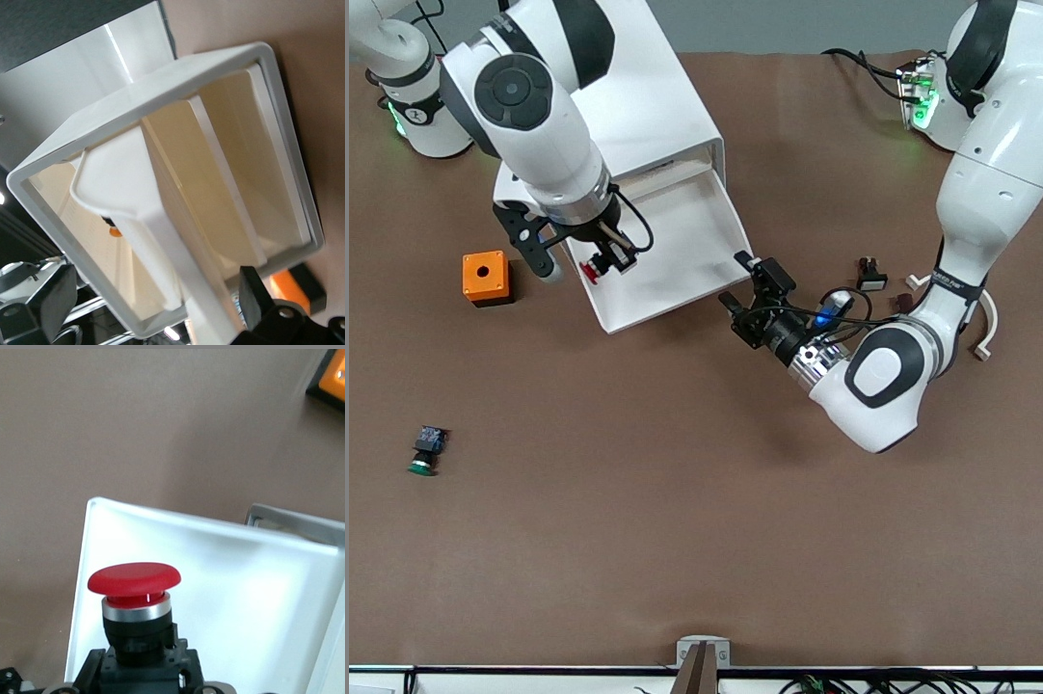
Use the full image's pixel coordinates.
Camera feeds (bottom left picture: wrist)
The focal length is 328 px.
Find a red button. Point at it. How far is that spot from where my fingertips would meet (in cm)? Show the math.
Where the fingertips would meet: at (143, 665), depth ≈ 16.4 cm
Red button: at (135, 582), depth ≈ 13.3 cm
Ahead = object depth − fingertip depth = 13.3 − 16.4 = -3.1 cm
Right of the fingertips ≈ -0.1 cm
Down from the fingertips ≈ -4.5 cm
Distance = √(ahead² + right² + down²) = √((-3.1)² + (-0.1)² + (-4.5)²) = 5.5 cm
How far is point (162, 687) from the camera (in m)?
0.134
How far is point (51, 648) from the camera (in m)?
0.445
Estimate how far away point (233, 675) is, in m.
0.283
